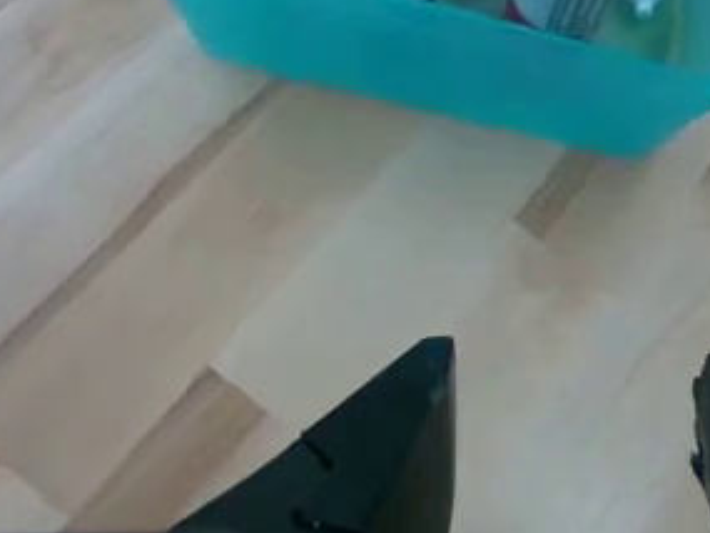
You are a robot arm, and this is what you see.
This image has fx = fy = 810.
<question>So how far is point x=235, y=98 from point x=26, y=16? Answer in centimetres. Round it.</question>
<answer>Approximately 7 cm.</answer>
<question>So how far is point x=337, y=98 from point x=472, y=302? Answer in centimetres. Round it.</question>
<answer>Approximately 8 cm.</answer>
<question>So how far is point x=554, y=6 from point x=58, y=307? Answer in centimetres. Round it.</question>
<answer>Approximately 18 cm.</answer>
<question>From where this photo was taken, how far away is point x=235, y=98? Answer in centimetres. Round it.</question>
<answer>The depth is 28 cm.</answer>
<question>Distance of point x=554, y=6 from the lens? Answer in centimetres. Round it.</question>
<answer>Approximately 25 cm.</answer>
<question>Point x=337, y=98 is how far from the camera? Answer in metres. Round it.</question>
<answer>I'd estimate 0.28 m.</answer>
